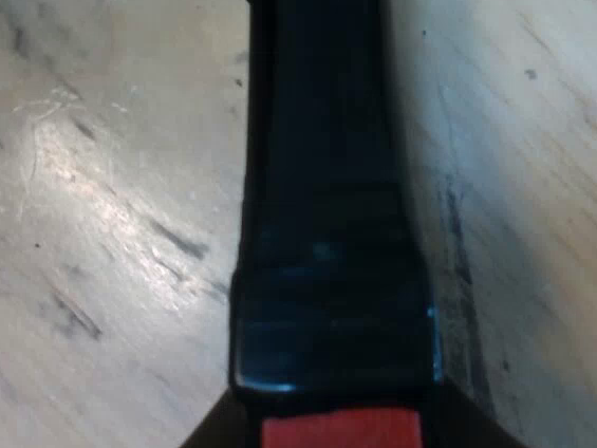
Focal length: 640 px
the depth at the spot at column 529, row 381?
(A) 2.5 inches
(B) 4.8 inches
B
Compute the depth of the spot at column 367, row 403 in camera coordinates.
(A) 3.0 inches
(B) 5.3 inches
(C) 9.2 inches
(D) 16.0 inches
A
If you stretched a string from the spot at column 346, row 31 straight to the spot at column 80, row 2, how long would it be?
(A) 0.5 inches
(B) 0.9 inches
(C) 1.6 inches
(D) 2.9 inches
D
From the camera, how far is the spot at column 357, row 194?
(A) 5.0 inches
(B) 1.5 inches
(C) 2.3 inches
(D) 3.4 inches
D
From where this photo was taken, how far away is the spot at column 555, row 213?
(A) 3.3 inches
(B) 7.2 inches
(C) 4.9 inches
C
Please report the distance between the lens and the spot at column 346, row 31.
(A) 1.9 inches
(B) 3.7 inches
B
